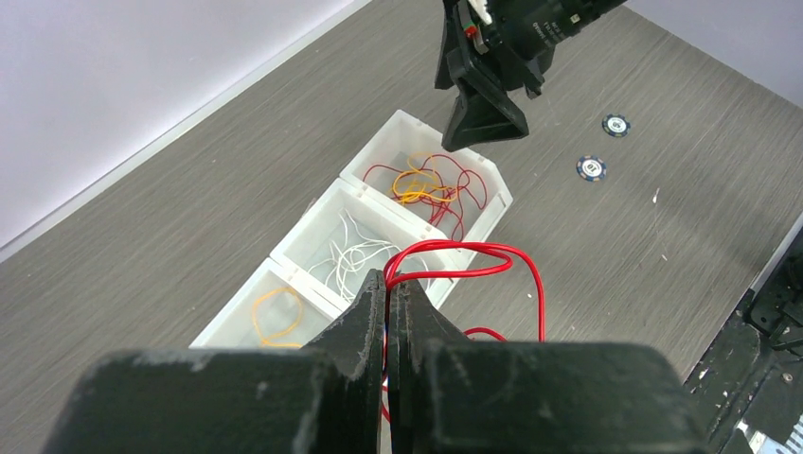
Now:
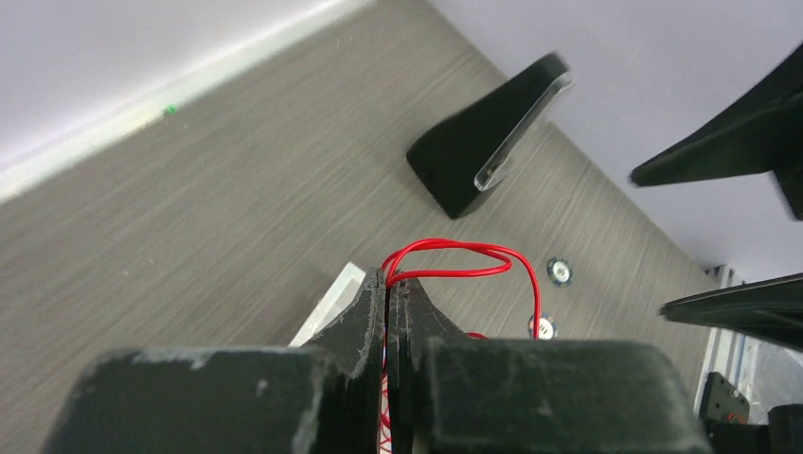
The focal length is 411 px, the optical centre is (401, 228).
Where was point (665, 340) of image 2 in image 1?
[749, 183]
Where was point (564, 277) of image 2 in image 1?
[620, 129]
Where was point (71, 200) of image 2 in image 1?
[259, 98]
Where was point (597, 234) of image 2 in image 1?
[666, 93]
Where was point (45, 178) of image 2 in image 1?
[247, 88]
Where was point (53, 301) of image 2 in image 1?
[253, 147]
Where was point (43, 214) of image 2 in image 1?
[247, 106]
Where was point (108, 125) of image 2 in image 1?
[275, 58]
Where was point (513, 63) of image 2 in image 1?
out of view
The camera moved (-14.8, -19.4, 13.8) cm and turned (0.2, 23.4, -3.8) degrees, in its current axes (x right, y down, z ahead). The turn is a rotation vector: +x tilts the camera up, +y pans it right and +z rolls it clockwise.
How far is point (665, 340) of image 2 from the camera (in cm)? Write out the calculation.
Match in image 1: (749, 183)
Lens distortion: small
With the camera's turn undone = (749, 183) rotated by (-0.2, -23.4, 3.8) degrees = (527, 207)
Shift in x = 527 − 665 = -138 px
Pixels from centre = 527 − 401 = 126 px
Depth = (focal length × move right − pixels from centre × move ahead) / shift = (411 × (-14.8) − 126 × 13.8) / (-138) = (-6082.8 − 1738.8) / (-138) = -7821.6 / (-138) = 56.7 cm
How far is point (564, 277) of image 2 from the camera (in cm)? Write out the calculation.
Match in image 1: (620, 129)
Lens distortion: small
With the camera's turn undone = (620, 129) rotated by (-0.2, -23.4, 3.8) degrees = (440, 150)
Shift in y = 150 − 277 = -127 px
Pixels from centre = 150 − 228 = -78 px
Depth = (focal length × move down − pixels from centre × move ahead) / shift = (411 × (-19.4) − (-78) × 13.8) / (-127) = (-7973.4 − (-1076.4)) / (-127) = -6897 / (-127) = 54.3 cm
